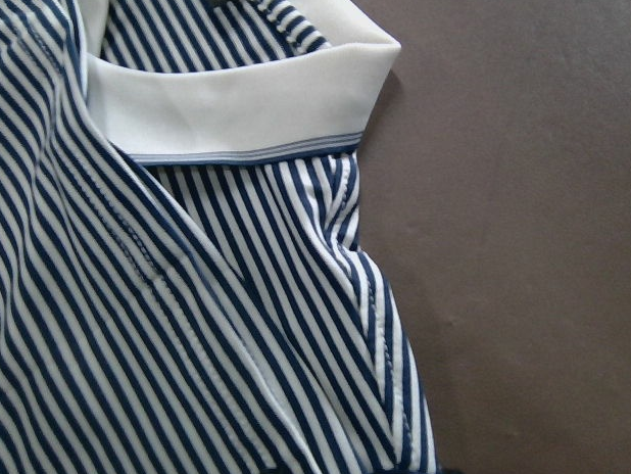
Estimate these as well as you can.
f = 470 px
> Please determine how far apart the spot at pixel column 80, row 37 and the spot at pixel column 472, row 228 are. Give it in centimetres.
17.1 cm
> between the spot at pixel column 80, row 37 and the spot at pixel column 612, row 374 which is further from camera
the spot at pixel column 80, row 37
> What depth does the camera see the spot at pixel column 286, row 266 at? Give it in centimetres.
16.4 cm
> Please tell me the depth of the spot at pixel column 472, row 228 as seen from the camera. Give it in centimetres.
17.0 cm
> How far does the spot at pixel column 224, row 454 lie from the point of view of this shot? Give it in centimetres.
15.2 cm
> More than 6 cm between the camera and the spot at pixel column 314, row 414?
yes
